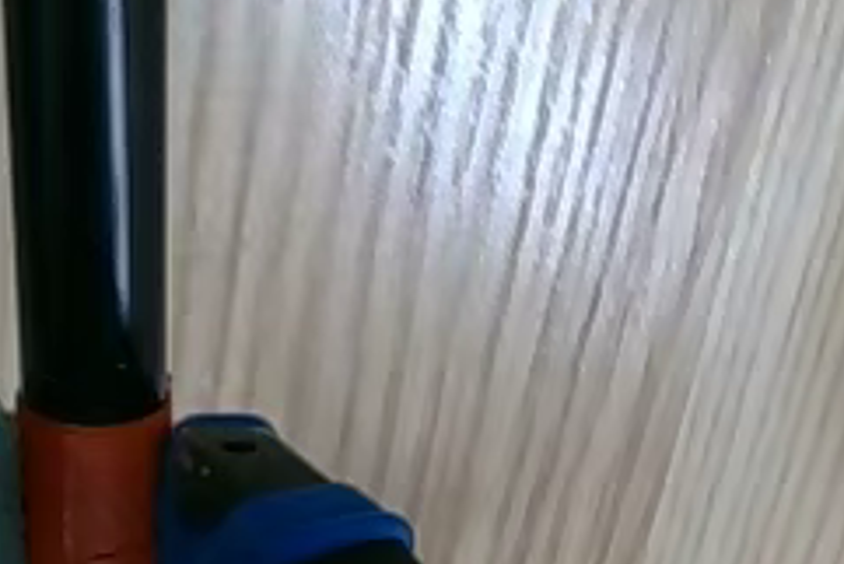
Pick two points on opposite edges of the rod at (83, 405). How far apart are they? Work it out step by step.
Physical size ≈ 1.1 cm
Opposite edges: (19, 406), (166, 405)
Apparent size = √((166 - 19)² + (406 - 405)²) = 147 px
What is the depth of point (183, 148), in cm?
14.6
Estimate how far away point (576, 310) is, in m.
0.171
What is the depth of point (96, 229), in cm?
9.6
